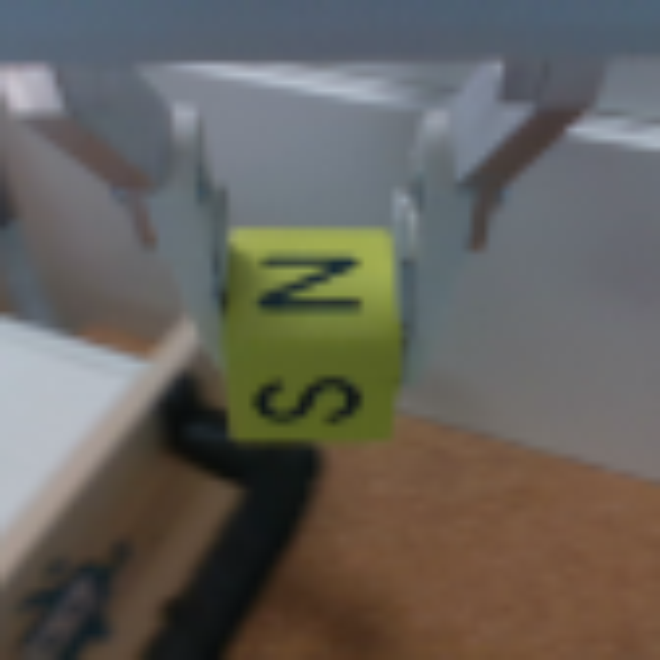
- Range to pixel (459, 349), in centimeters? Answer in a sentence.
- I'd say 53.4 centimeters.
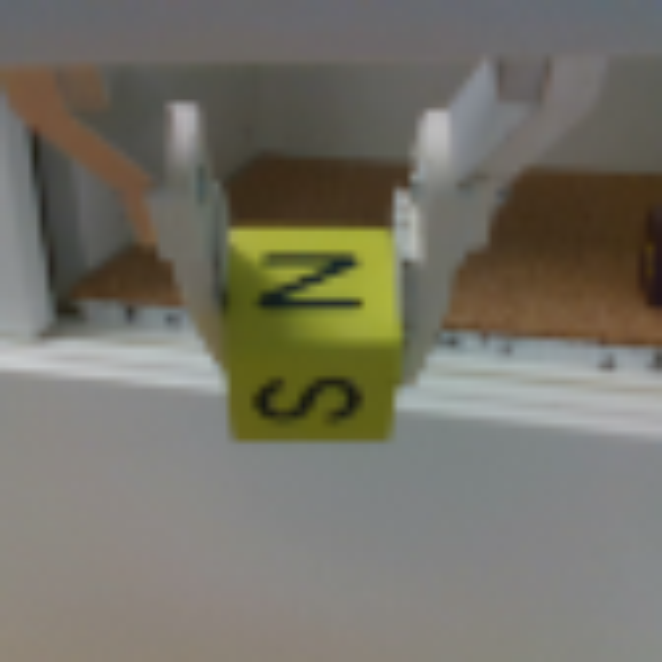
- Range to pixel (130, 264), in centimeters? Answer in a sentence.
- I'd say 38.4 centimeters.
